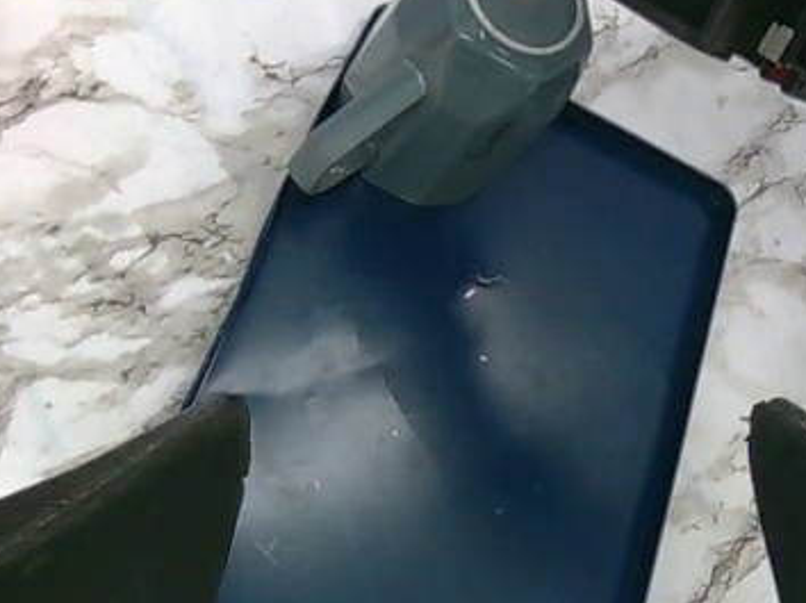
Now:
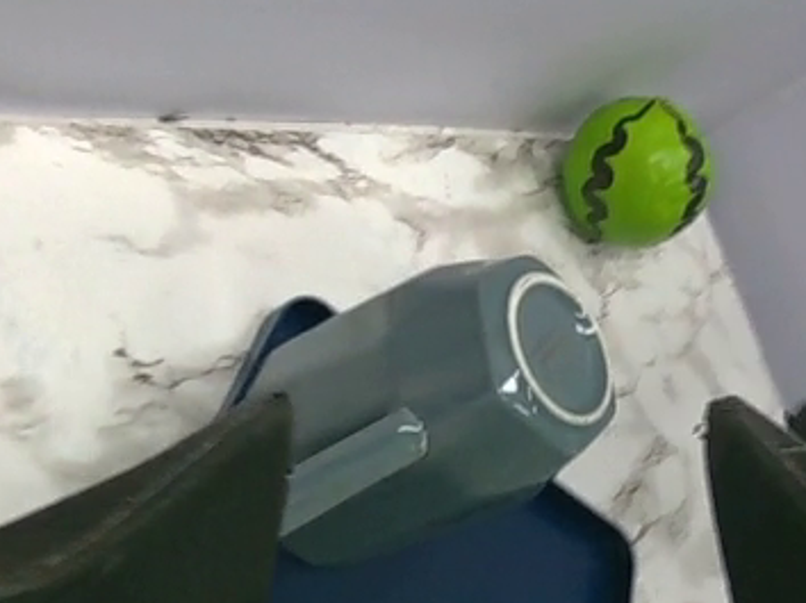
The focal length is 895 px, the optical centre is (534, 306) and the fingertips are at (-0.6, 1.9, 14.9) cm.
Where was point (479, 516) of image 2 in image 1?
[505, 147]
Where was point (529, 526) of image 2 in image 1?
[612, 172]
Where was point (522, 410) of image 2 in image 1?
[485, 48]
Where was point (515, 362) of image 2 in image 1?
[472, 11]
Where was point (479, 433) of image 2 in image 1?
[457, 71]
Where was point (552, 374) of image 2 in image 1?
[511, 16]
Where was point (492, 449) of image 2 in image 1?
[472, 82]
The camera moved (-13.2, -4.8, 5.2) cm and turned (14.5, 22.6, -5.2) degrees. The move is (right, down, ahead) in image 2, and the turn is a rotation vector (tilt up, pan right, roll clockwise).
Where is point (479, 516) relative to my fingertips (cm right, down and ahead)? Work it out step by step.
Same point in image 1: (505, 147)
Lens distortion: small
With the camera's turn undone = (505, 147) rotated by (-14.5, -22.6, 5.2) degrees = (134, 355)
Disparity in x = 134 - 479 = -345 px
Pixels from centre = 134 - 534 = -400 px
Depth = (focal length * move right - pixels from centre * move ahead) / disparity = (895 * (-13.2) - (-400) * 5.2) / (-345) = (-11814 - (-2080)) / (-345) = -9734 / (-345) = 28.2 cm
Right of the camera = (x - centre x) * depth / focal length = (479 - 534) * 28.2 / 895 = -1.7 cm
Down from the camera = (y - centre y) * depth / focal length = (516 - 306) * 28.2 / 895 = 6.6 cm
From the fingertips = (right, down, depth) - fingertips = (-1.7, 6.6, 28.2) - (-0.6, 1.9, 14.9) = (-1.1, 4.7, 13.3) cm
Would closing now pinch that exact spot? no
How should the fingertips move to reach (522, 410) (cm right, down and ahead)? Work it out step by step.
Same point in image 1: (485, 48)
Lens distortion: small
With the camera's turn undone = (485, 48) rotated by (-14.5, -22.6, 5.2) degrees = (128, 250)
Disparity in x = 128 - 522 = -394 px
Pixels from centre = 128 - 534 = -406 px
Depth = (focal length * move right - pixels from centre * move ahead) / disparity = (895 * (-13.2) - (-406) * 5.2) / (-394) = (-11814 - (-2111.2)) / (-394) = -9702.8 / (-394) = 24.6 cm
Right of the camera = (x - centre x) * depth / focal length = (522 - 534) * 24.6 / 895 = -0.3 cm
Down from the camera = (y - centre y) * depth / focal length = (410 - 306) * 24.6 / 895 = 2.9 cm
From the fingertips = (right, down, depth) - fingertips = (-0.3, 2.9, 24.6) - (-0.6, 1.9, 14.9) = (0.3, 1.0, 9.7) cm
Would closing now pinch that exact spot? no
